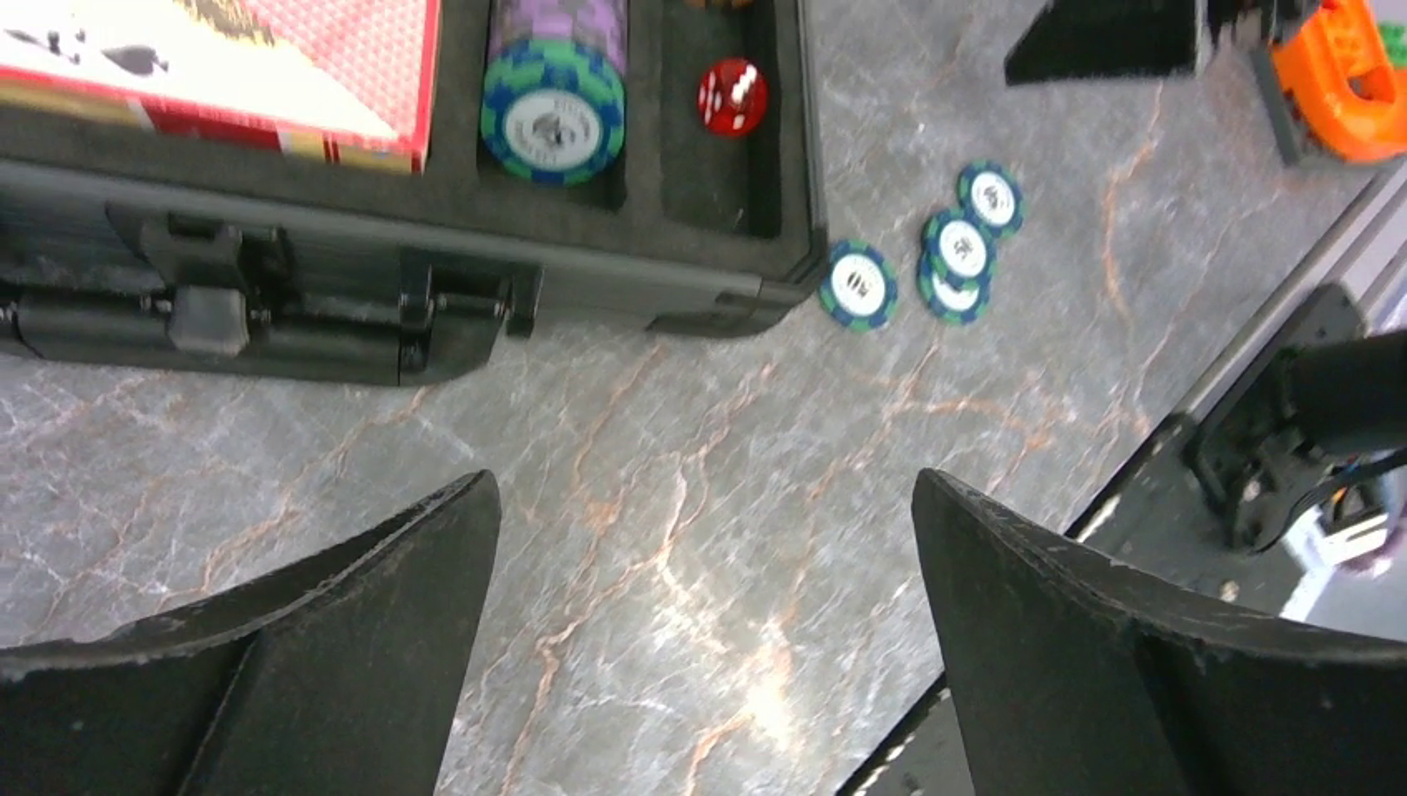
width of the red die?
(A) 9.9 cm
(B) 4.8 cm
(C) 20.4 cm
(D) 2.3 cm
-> (D)
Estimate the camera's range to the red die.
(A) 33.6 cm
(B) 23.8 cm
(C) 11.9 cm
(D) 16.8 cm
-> (B)
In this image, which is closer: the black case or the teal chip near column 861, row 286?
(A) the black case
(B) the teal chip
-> (A)
